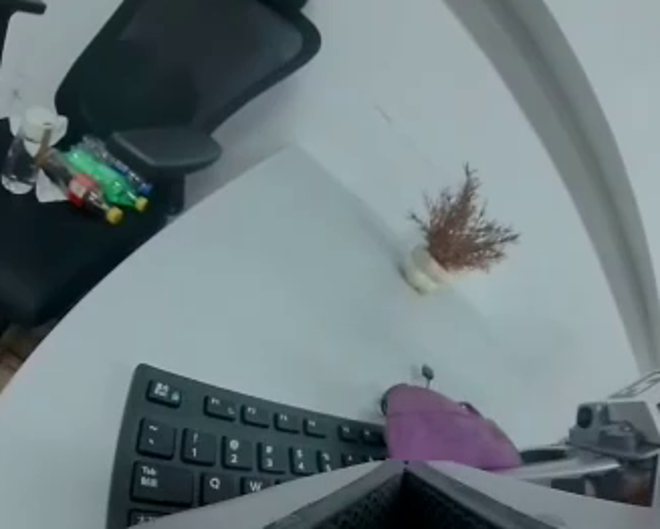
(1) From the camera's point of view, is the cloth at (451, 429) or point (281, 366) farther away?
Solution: For point (281, 366) versus the cloth at (451, 429), the deeper object is point (281, 366).
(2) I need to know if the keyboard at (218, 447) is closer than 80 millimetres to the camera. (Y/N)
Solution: N
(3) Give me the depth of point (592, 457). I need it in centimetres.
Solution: From where the picture was taken, point (592, 457) is about 12.8 centimetres away.
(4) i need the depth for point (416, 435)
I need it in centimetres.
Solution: Point (416, 435) is at a depth of 17.1 centimetres.
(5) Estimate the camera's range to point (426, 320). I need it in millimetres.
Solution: Point (426, 320) has a depth from the camera of 548 millimetres.
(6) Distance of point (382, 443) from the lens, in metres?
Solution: Along the camera's viewing axis, point (382, 443) is 0.193 metres out.
